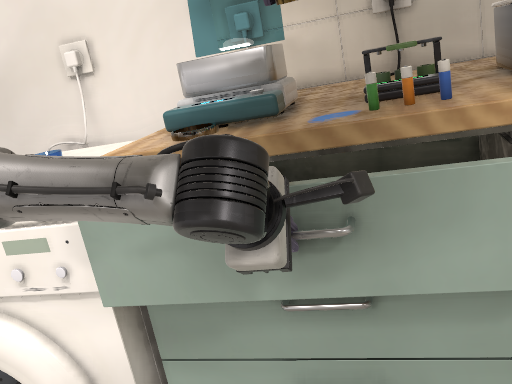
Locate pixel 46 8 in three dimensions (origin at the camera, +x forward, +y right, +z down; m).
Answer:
(1.283, -0.559, -0.489)

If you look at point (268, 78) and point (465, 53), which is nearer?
point (268, 78)

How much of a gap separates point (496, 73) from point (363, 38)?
0.405 meters

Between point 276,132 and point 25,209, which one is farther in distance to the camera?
point 276,132

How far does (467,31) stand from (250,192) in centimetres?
90.9

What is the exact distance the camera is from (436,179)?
20.06 inches

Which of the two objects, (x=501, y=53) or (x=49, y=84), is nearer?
(x=501, y=53)

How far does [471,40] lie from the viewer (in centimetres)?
105.7

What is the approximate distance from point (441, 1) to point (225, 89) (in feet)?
1.879

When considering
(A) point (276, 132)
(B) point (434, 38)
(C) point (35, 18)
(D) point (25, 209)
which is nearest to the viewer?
(D) point (25, 209)

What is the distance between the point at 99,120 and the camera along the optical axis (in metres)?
1.347

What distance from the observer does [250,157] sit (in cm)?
36.4

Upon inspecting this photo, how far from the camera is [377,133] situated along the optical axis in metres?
0.579

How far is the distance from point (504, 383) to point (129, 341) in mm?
567

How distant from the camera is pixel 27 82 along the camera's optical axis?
4.484ft

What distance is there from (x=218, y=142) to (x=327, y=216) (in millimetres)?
231

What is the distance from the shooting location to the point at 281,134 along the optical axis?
0.609 m

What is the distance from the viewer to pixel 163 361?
0.813 metres

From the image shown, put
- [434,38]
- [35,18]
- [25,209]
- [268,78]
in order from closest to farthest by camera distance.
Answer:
[25,209] → [434,38] → [268,78] → [35,18]

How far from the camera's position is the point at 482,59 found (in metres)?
1.038

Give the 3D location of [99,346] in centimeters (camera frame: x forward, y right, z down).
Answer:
(78.3, -25.5, 25.2)

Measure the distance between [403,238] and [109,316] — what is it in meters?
0.475

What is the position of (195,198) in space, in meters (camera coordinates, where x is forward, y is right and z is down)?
(0.356, -0.045, 0.005)
